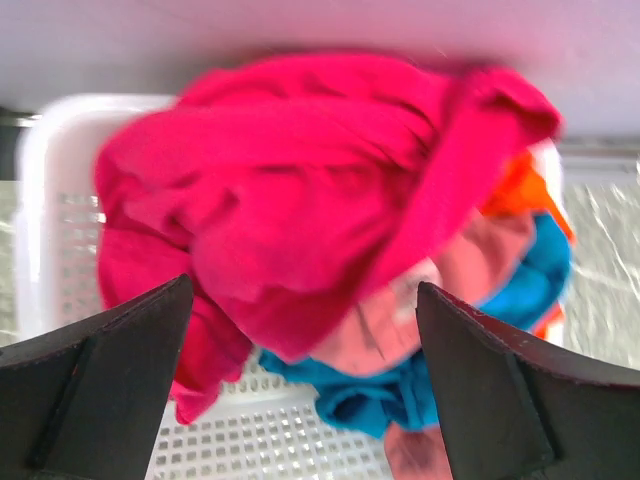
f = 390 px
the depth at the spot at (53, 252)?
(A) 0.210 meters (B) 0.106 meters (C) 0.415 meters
A
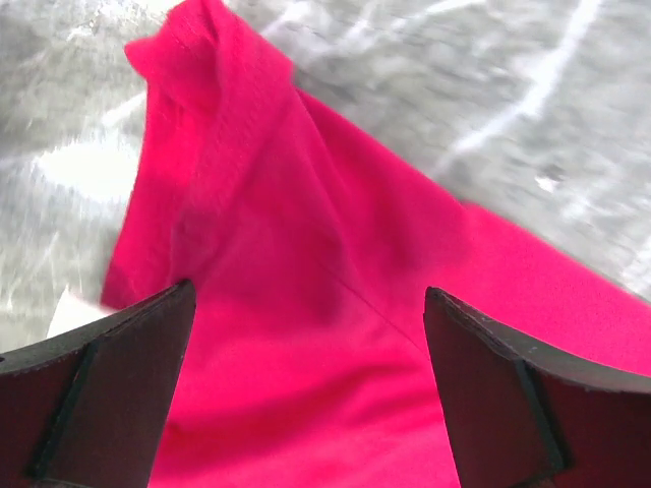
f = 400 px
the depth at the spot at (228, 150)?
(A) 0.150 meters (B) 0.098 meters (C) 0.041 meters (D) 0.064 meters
A
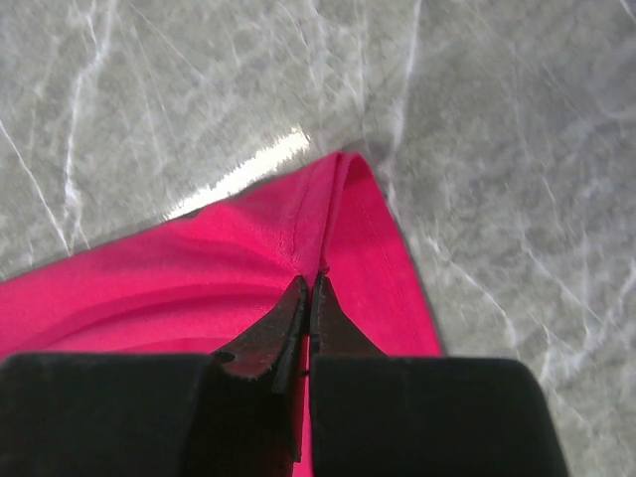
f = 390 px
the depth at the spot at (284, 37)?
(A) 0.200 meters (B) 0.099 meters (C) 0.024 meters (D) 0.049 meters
A
